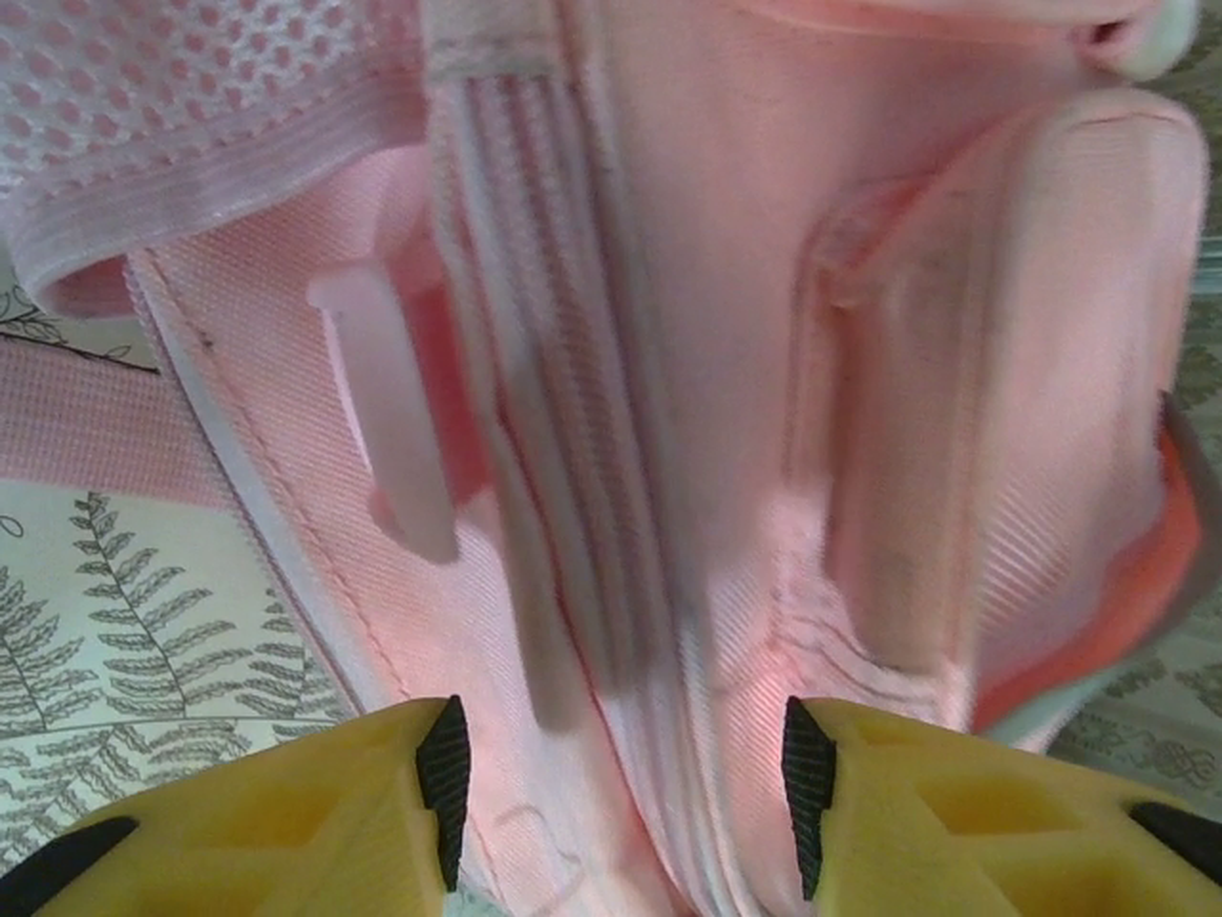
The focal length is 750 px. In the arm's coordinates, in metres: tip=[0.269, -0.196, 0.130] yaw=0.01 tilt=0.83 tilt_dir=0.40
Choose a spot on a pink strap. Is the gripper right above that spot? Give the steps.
Pink strap: at (100, 425)
Spot straight below the gripper: (526, 678)
Offset right in the image ≈ -0.034 m
Offset up in the image ≈ 0.034 m
Image right, in the arm's axes = (cos(yaw), sin(yaw)) = (cos(0.01), sin(0.01)) = (1.000, 0.010)
Image up, in the arm's axes = (-sin(yaw), cos(yaw)) = (-0.010, 1.000)
Move = offset right · image right + offset up · image up = -0.034 · (1.000, 0.010) + 0.034 · (-0.010, 1.000) = (-0.034, 0.034) m
Target = tip + move = (0.269, -0.196) + (-0.034, 0.034) = (0.235, -0.162) m
Length of the move = √((-0.034)² + 0.034²) = 0.048 m
Lined up (within 0.02 m)? 0.048 ≥ 0.02, so no
